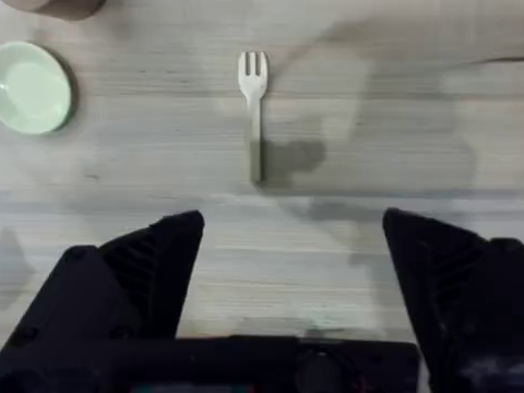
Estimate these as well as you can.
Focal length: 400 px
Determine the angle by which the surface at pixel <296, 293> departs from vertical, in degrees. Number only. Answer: 90
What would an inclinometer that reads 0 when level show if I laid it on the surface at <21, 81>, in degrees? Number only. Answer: 1
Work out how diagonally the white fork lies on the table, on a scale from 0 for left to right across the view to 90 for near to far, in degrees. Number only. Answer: 89
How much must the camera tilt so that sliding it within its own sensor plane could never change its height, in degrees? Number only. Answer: 19
